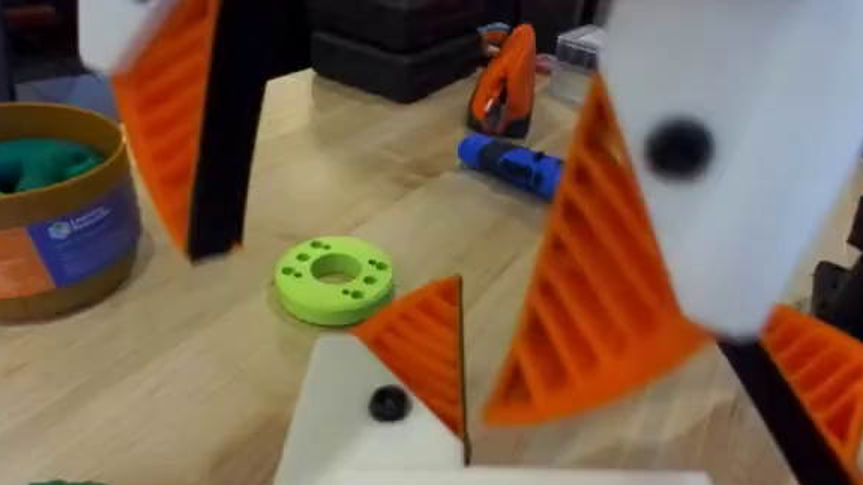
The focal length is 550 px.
Prompt: depth of the lime-green disc @ (332, 272)
Response: 436 mm.

Prompt: Could you tell me whether the lime-green disc @ (332, 272) would fit into a gap 60 mm wide? Yes or no?
Response: No.

